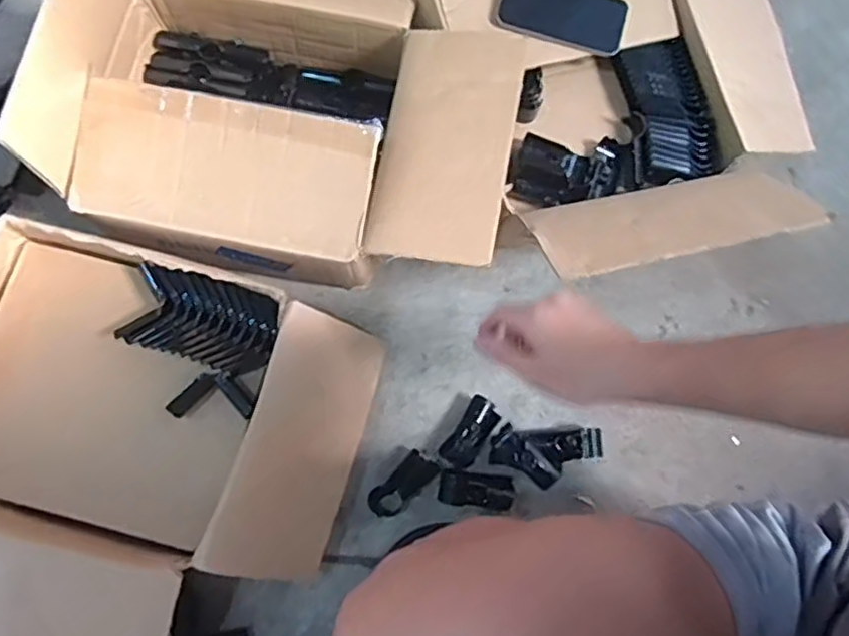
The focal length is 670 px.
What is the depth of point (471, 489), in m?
0.749
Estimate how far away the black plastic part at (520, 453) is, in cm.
75.8
